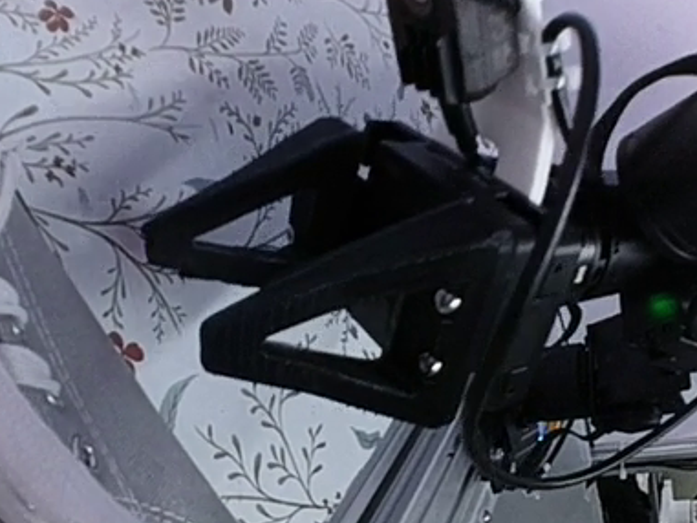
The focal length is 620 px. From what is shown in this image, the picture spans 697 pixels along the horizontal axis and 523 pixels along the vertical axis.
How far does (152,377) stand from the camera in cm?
20.9

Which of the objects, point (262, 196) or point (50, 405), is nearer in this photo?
point (50, 405)

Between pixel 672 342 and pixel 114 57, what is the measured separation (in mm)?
259

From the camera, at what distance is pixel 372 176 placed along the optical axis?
0.692 ft

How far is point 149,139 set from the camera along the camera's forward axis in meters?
0.228

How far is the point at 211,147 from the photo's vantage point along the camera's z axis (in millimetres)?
257

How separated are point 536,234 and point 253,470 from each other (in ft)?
0.492

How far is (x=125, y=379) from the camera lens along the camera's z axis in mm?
151

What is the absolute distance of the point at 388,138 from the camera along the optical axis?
0.738 ft

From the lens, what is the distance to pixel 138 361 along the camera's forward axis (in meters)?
0.205

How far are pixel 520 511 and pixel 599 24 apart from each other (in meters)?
0.453

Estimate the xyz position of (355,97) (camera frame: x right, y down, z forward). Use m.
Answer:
(0.004, -0.099, 0.371)

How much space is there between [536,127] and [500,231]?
0.043 m

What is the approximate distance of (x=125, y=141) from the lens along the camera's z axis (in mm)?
218

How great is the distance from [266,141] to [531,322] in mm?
166

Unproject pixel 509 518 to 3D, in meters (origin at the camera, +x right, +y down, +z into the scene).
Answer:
(0.126, 0.203, 0.452)

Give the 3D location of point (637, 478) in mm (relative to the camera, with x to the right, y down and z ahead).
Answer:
(418, 312, 799)

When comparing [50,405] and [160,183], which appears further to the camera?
[160,183]

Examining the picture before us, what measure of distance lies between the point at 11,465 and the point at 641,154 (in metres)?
0.210

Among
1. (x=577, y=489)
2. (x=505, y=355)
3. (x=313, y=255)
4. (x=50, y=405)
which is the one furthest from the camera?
(x=577, y=489)

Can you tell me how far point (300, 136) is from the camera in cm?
20.9

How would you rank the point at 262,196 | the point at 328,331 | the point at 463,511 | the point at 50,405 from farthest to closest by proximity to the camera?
the point at 463,511 > the point at 328,331 > the point at 262,196 > the point at 50,405

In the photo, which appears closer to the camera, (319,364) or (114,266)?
(319,364)
